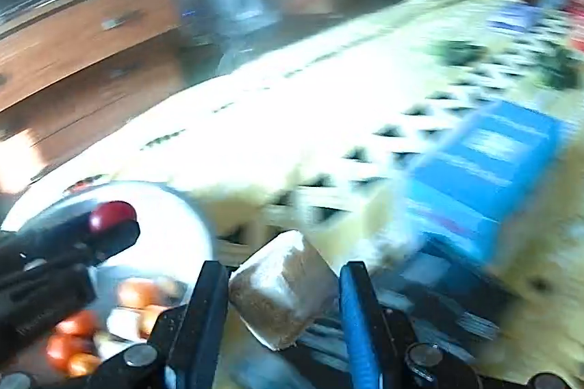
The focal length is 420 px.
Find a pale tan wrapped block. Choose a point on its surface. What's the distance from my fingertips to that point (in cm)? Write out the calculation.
Where the fingertips would meet: at (280, 292), depth: about 12.9 cm
Pale tan wrapped block: at (284, 295), depth: about 11.3 cm
Forward = object depth - fingertip depth = 11.3 - 12.9 = -1.6 cm
Right of the fingertips: about 0.1 cm
Down from the fingertips: about -0.4 cm
Straight-line distance = sqrt(forward^2 + right^2 + down^2) = sqrt((-1.6)^2 + 0.1^2 + (-0.4)^2) = 1.7 cm
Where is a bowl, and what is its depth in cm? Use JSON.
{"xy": [188, 220], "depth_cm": 41.7}
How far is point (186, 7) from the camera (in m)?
1.56
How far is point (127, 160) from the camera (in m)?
0.69
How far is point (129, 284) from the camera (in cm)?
40.6
